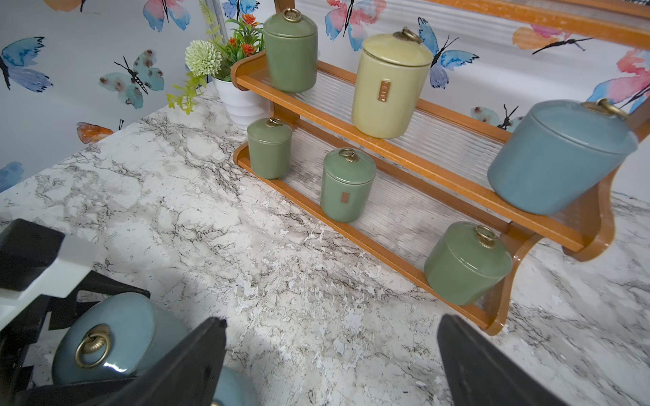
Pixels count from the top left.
Nearer to camera: the shelf at pixel column 439, row 176, or pixel column 575, row 19? Use a full sentence.

Of the shelf at pixel column 439, row 176 and pixel column 575, row 19, the camera is closer to pixel column 575, row 19.

Checking: how far is pixel column 88, row 150 from my camera right now in centimetres? Use a full sentence.

Looking through the camera, pixel column 88, row 150 is about 47.4 cm away.

When you look at this photo, can you tell me which of the two, pixel column 211, row 300 or pixel column 391, row 170, is positioned farther away from the camera that took it? Use a full sentence.

Of pixel column 211, row 300 and pixel column 391, row 170, the more remote from the camera is pixel column 391, row 170.

Of the two, pixel column 182, row 298 and pixel column 273, row 235, which one is farther back? Use a full sentence.

Of pixel column 182, row 298 and pixel column 273, row 235, the more remote from the camera is pixel column 273, row 235.

What depth would a depth sensor at the camera report for pixel column 448, row 275 in centimetres? Use a full sentence.

From the lens, pixel column 448, row 275 is about 27.9 cm away.

How far apart are the shelf at pixel column 439, row 176 and pixel column 88, row 150 in real space, point to point in centimetres? Use a full sentence.

The shelf at pixel column 439, row 176 and pixel column 88, row 150 sit about 66.7 cm from each other.

What is the true 3D distance from pixel column 448, row 275 to pixel column 273, row 235 in centimetres? Use a full sentence.

Taking depth into account, pixel column 448, row 275 and pixel column 273, row 235 are 26.0 cm apart.

